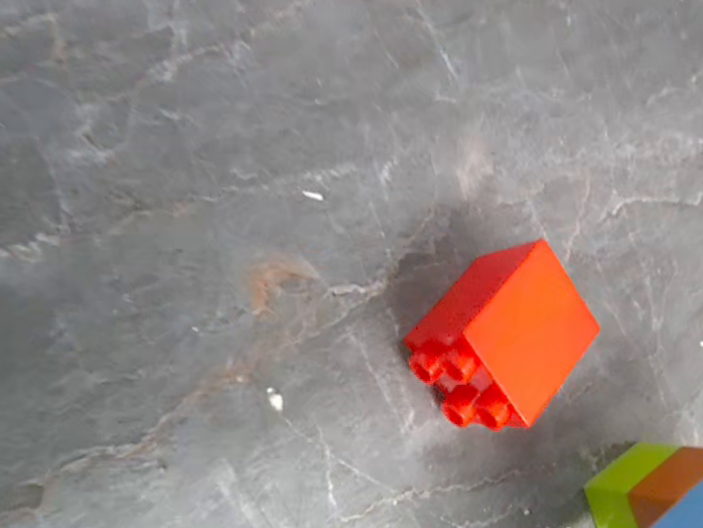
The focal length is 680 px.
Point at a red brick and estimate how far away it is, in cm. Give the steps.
Location: (501, 340)
Endpoints: (443, 408), (567, 274)
Size in the image = √((567 - 443)² + (408 - 274)²) = 183 px
Actual size ≈ 5.0 cm
Depth = focal length · actual size / size in the image = 680 · 5.0 / 183 = 18.6 cm
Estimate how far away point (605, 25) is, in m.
0.258
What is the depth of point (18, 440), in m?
0.144
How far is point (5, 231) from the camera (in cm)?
14.6
